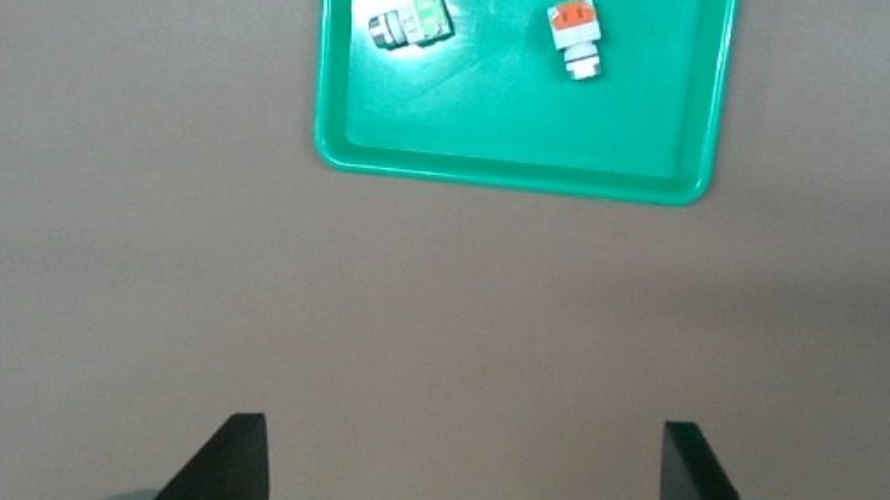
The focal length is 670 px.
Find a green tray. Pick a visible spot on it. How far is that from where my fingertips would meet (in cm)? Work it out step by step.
Where the fingertips would meet: at (465, 459), depth ≈ 16.4 cm
Green tray: at (480, 108), depth ≈ 58.5 cm
Ahead = object depth - fingertip depth = 58.5 - 16.4 = 42.1 cm
Right of the fingertips ≈ -1.3 cm
Down from the fingertips ≈ -14.8 cm
Total distance = √(ahead² + right² + down²) = √(42.1² + (-1.3)² + (-14.8)²) = 44.6 cm
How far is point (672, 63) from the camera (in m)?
0.569
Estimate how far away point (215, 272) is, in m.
0.620
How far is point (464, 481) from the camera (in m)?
0.647
